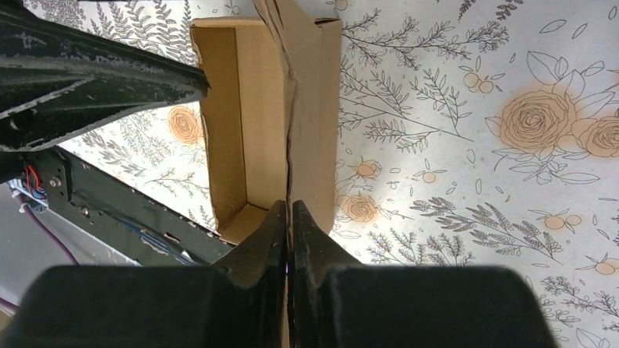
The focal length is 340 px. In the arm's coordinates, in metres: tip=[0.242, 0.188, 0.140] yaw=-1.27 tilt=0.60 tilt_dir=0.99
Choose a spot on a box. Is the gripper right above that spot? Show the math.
Box: pixel (255, 151)
Going straight down, the gripper lands at: (360, 122)
Offset right in the image ≈ -0.093 m
Offset up in the image ≈ -0.038 m
Image right, in the arm's axes = (cos(yaw), sin(yaw)) = (cos(-1.27), sin(-1.27)) = (0.296, -0.955)
Image up, in the arm's axes = (-sin(yaw), cos(yaw)) = (0.955, 0.296)
Move = offset right · image right + offset up · image up = -0.093 · (0.296, -0.955) + (-0.038) · (0.955, 0.296) = (-0.064, 0.078) m
Target = tip + move = (0.242, 0.188) + (-0.064, 0.078) = (0.178, 0.266) m
Distance to move = √((-0.064)² + 0.078²) = 0.101 m
Lined up (within 0.02 m)? 0.101 ≥ 0.02, so no
